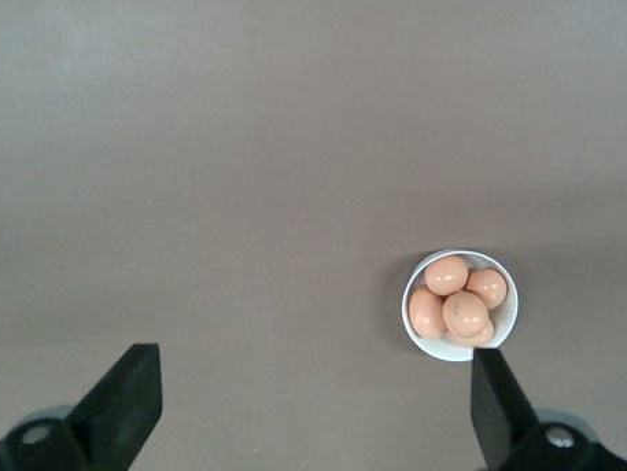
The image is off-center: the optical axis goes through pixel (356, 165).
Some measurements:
Prompt: With the camera at the origin and axes x right, y up, z backward, what are the coordinates of the small smooth orange-brown egg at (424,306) in millimeters?
Response: (69, -142, -534)

